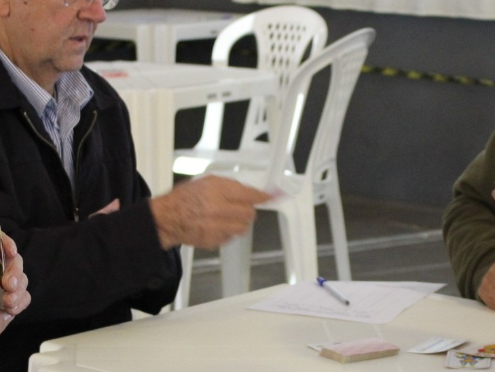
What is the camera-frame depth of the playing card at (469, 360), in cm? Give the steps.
Edges: (445, 357), (494, 363)
Actual size parallel to the image plane ~ 6.5 cm
Size in the image = sqrt((494 - 445)**2 + (363 - 357)**2) = 49 px
Focal length ~ 1310 px
Distance from the camera = focal length * actual size / size in the image = 1310 * 6.5 / 49 = 173.8 cm
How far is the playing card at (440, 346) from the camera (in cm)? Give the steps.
Edges: (409, 348), (465, 342)
Actual size parallel to the image plane ~ 7.8 cm
Size in the image = sqrt((465 - 409)**2 + (348 - 342)**2) = 56 px
Distance from the camera = focal length * actual size / size in the image = 1310 * 7.8 / 56 = 182.5 cm
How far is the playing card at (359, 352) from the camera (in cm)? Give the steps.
Edges: (321, 356), (395, 345)
Actual size parallel to the image plane ~ 10.1 cm
Size in the image = sqrt((395 - 321)**2 + (356 - 345)**2) = 75 px
Distance from the camera = focal length * actual size / size in the image = 1310 * 10.1 / 75 = 176.4 cm
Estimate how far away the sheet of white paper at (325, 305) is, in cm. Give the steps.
Edges: (253, 303), (417, 302)
Actual size parallel to the image plane ~ 26.0 cm
Size in the image = sqrt((417 - 253)**2 + (303 - 302)**2) = 164 px
Distance from the camera = focal length * actual size / size in the image = 1310 * 26.0 / 164 = 207.7 cm
